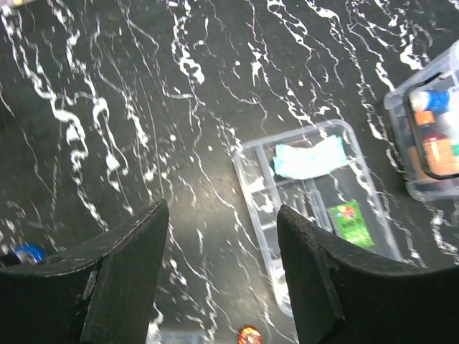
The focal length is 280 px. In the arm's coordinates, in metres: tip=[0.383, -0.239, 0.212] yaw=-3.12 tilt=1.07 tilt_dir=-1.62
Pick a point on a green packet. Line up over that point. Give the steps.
Green packet: at (346, 216)
Where the gripper would land: (204, 221)
Offset right in the picture ≈ 0.166 m
Offset up in the picture ≈ 0.005 m
Picture right, in the arm's axes = (cos(yaw), sin(yaw)) = (cos(-3.12), sin(-3.12)) = (-1.000, -0.022)
Picture up, in the arm's axes = (-sin(yaw), cos(yaw)) = (0.022, -1.000)
Move = offset right × picture right + offset up × picture up = 0.166 × (-1.000, -0.022) + 0.005 × (0.022, -1.000) = (-0.166, -0.009) m
Goal = tip + move = (0.383, -0.239) + (-0.166, -0.009) = (0.217, -0.248) m
Distance to move = √((-0.166)² + (-0.009)²) = 0.166 m
Already lined up (within 0.02 m)? 0.166 ≥ 0.02, so no
